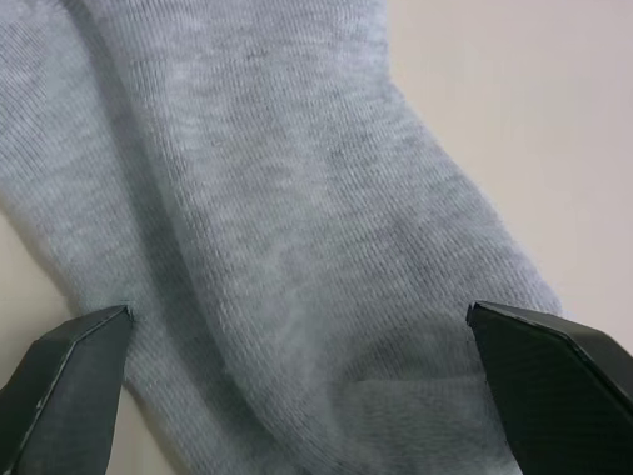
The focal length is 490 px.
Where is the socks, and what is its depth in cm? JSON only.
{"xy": [259, 230], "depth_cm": 9.7}
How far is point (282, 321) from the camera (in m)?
0.094
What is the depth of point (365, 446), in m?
0.090
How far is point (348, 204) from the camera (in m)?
0.107
